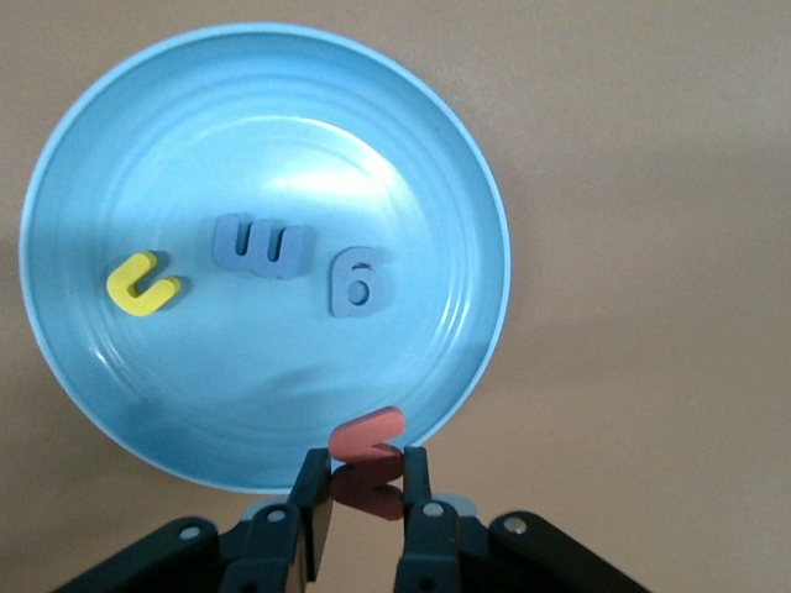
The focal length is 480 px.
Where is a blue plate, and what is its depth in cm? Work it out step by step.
Position in the image: (281, 124)
Edges: (35, 331), (490, 172)
Span in the image = √((490 - 35)² + (331 - 172)²) = 482 px
Real span ≈ 19.2 cm
Depth = focal length × real span / span in the image = 480 × 19.2 / 482 = 19.1 cm
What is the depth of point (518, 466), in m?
0.266
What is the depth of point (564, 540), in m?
0.104
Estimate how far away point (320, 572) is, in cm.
26.0
